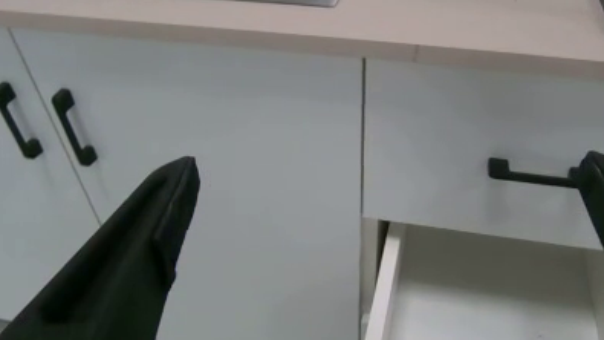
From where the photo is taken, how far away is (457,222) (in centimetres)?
56.3

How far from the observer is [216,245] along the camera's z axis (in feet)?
2.317

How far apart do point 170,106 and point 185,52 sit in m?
0.075

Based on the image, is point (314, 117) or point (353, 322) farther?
point (353, 322)

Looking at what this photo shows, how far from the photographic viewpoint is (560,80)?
43.1cm

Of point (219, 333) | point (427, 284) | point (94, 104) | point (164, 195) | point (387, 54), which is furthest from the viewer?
point (219, 333)

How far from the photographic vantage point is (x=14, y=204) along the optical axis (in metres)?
0.777

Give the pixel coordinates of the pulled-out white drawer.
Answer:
(511,326)

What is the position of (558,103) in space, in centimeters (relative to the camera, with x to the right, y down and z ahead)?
(23.9, -6.2, 44.5)

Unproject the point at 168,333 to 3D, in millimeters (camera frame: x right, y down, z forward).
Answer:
(-233, 289, 893)

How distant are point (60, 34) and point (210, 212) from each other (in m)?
0.259

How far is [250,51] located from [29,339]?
449 millimetres

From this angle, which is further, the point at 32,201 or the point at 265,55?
the point at 32,201

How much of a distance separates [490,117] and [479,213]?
12.7 centimetres

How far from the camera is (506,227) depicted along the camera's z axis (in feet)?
1.802

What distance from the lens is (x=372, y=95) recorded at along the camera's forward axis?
1.628ft

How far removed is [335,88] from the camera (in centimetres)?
50.3

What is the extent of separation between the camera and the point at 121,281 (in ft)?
0.296
